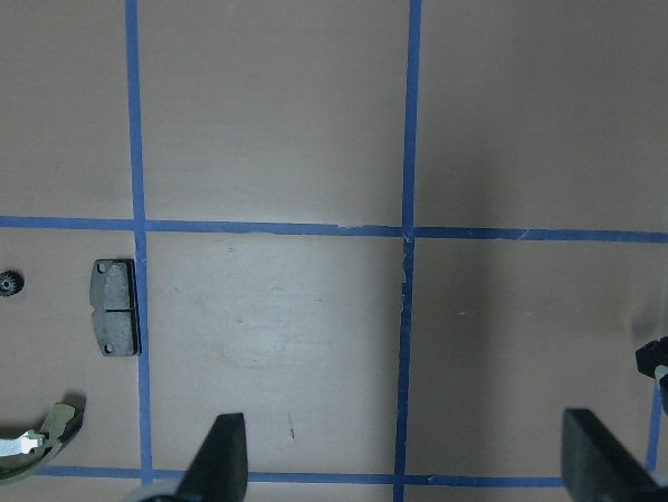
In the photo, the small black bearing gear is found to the left of the gripper.
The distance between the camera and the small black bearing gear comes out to 462 mm.
